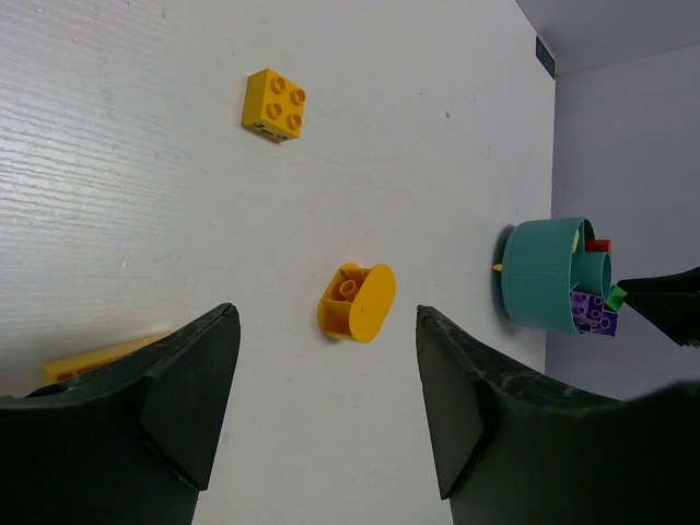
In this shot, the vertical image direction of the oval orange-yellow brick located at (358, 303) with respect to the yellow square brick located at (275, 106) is down.
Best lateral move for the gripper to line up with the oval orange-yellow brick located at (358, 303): right.
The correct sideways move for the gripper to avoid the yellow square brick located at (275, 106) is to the right.
